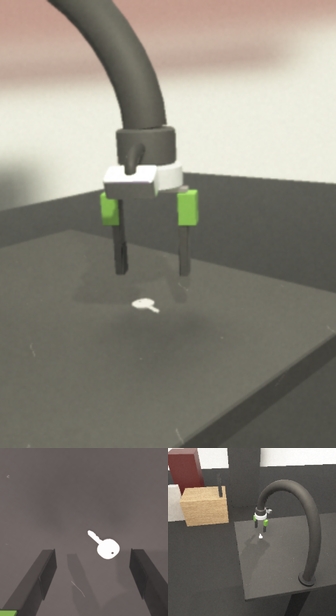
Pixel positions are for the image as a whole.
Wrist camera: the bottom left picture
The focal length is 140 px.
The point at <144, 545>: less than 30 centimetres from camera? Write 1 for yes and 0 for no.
1
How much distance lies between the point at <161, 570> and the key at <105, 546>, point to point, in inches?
Approximately 3.6 inches.
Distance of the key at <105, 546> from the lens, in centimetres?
18.0 centimetres from the camera.
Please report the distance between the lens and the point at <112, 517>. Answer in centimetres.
It's roughly 16.9 centimetres from the lens.
